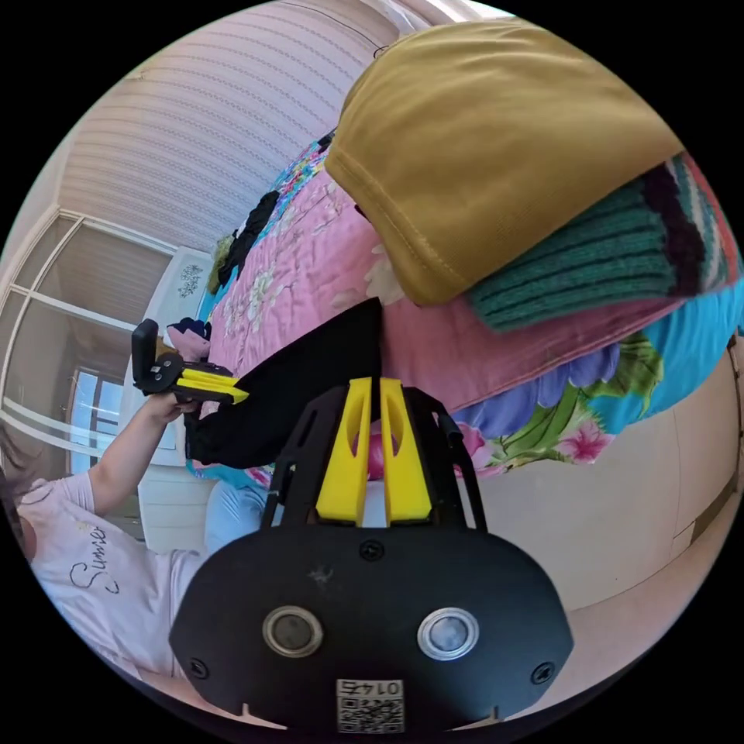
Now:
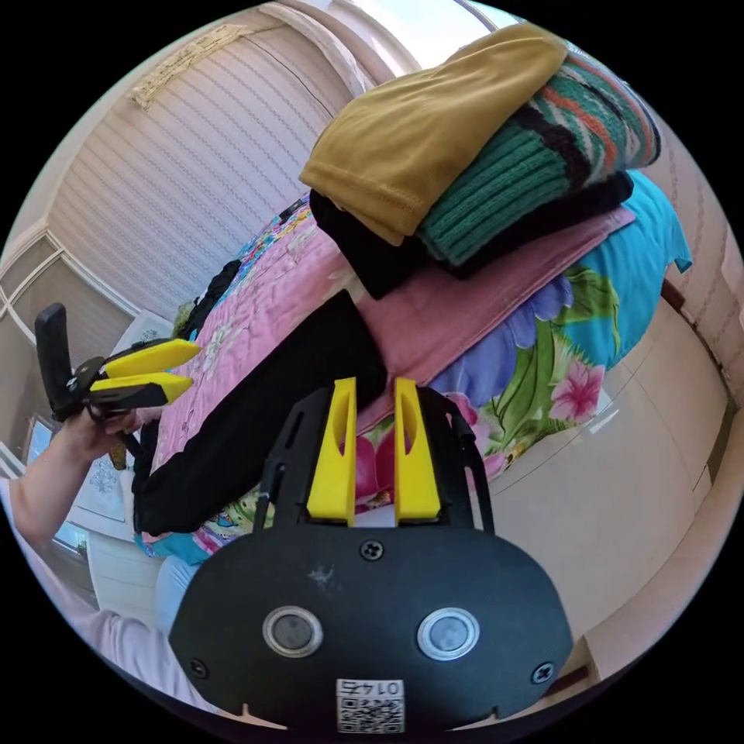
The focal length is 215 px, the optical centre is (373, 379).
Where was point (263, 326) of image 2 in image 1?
[304, 293]
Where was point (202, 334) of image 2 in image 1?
[244, 276]
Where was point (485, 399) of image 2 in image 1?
[495, 435]
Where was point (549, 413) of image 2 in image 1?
[553, 447]
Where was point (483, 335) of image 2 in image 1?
[512, 386]
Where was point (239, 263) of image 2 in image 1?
[276, 194]
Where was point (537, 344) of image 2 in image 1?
[558, 406]
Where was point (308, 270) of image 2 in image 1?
[350, 231]
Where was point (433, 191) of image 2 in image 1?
[491, 269]
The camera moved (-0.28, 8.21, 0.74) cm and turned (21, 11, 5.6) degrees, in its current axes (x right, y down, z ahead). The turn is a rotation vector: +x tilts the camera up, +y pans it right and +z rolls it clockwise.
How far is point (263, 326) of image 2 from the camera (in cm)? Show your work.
Match in image 1: (304, 293)
Lens distortion: too large to triangulate
Depth ≈ 32.6 cm
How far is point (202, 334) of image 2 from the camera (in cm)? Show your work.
Match in image 1: (244, 276)
Lens distortion: too large to triangulate
Depth ≈ 65.4 cm
